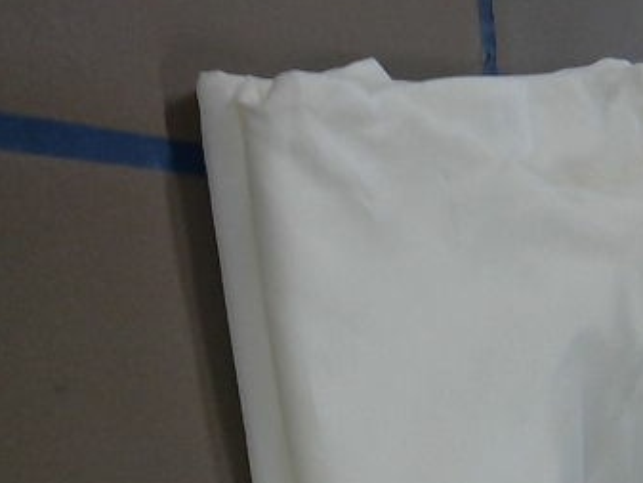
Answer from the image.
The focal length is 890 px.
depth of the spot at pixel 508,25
405 millimetres
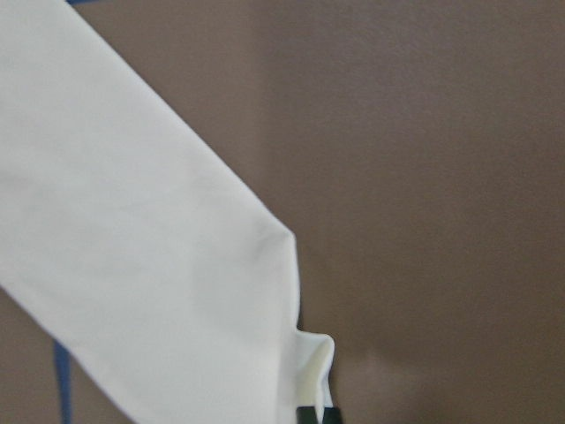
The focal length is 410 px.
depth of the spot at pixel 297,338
188 millimetres
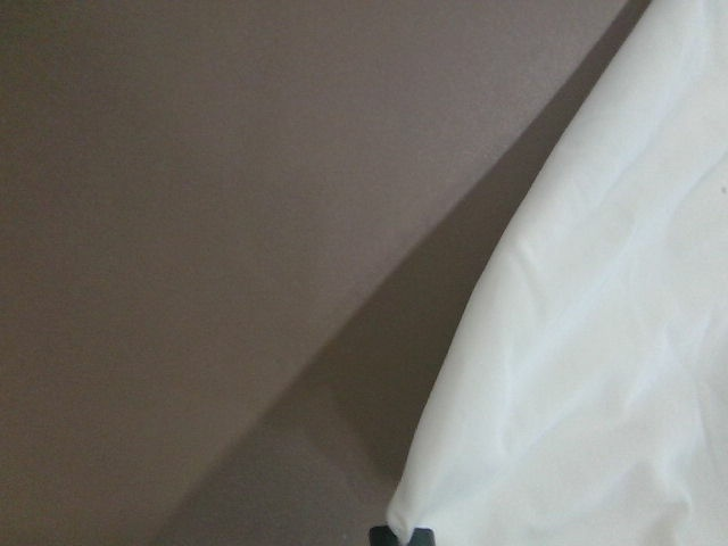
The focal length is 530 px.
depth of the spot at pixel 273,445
214 millimetres
